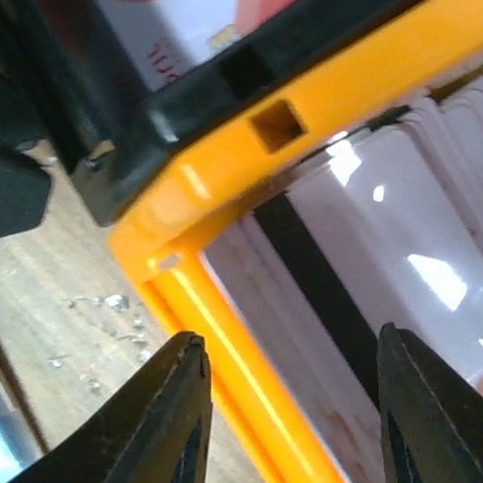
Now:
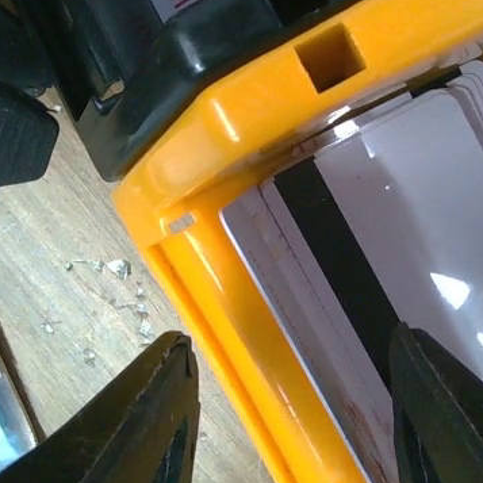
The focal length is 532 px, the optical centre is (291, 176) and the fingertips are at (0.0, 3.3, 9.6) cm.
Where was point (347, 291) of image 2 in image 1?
[324, 308]
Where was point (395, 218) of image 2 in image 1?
[362, 241]
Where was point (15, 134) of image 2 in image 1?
[15, 190]
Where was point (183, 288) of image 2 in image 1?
[175, 318]
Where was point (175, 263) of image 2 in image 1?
[166, 296]
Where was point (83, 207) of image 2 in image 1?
[81, 249]
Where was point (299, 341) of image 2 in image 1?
[278, 360]
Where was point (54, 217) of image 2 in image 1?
[55, 259]
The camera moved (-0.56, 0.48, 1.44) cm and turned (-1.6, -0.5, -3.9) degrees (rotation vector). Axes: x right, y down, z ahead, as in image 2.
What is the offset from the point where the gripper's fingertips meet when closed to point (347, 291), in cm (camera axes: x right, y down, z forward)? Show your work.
Match in image 1: (324, 308)
Lens distortion: small
Without the rotation = (324, 308) rotated by (1.6, 0.5, 3.9) degrees = (320, 294)
Shift in x = 320 − 347 = -27 px
Pixels from centre = 320 − 291 = 29 px
Depth = (focal length × move right − pixels from centre × move ahead) / shift = (532 × (-0.56) − 29 × 1.44) / (-27) = (-297.92 − 41.76) / (-27) = -339.68 / (-27) = 12.6 cm
Right of the camera = (x − centre x) × depth / focal length = (347 − 291) × 12.6 / 532 = 1.3 cm
Down from the camera = (y − centre y) × depth / focal length = (291 − 176) × 12.6 / 532 = 2.7 cm
Offset = (right, down, depth) − fingertips = (1.3, 2.7, 12.6) − (0.0, 3.3, 9.6) = (1.3, -0.6, 3.0) cm
Between the fingers? no
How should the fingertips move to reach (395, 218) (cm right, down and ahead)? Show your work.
Match in image 1: (362, 241)
Lens distortion: small
Without the rotation = (362, 241) rotated by (1.6, 0.5, 3.9) degrees = (362, 231)
Shift in x = 362 − 395 = -33 px
Pixels from centre = 362 − 291 = 71 px
Depth = (focal length × move right − pixels from centre × move ahead) / shift = (532 × (-0.56) − 71 × 1.44) / (-33) = (-297.92 − 102.24) / (-33) = -400.16 / (-33) = 12.1 cm
Right of the camera = (x − centre x) × depth / focal length = (395 − 291) × 12.1 / 532 = 2.4 cm
Down from the camera = (y − centre y) × depth / focal length = (218 − 176) × 12.1 / 532 = 1.0 cm
Offset = (right, down, depth) − fingertips = (2.4, 1.0, 12.1) − (0.0, 3.3, 9.6) = (2.4, -2.3, 2.5) cm
Between the fingers? no
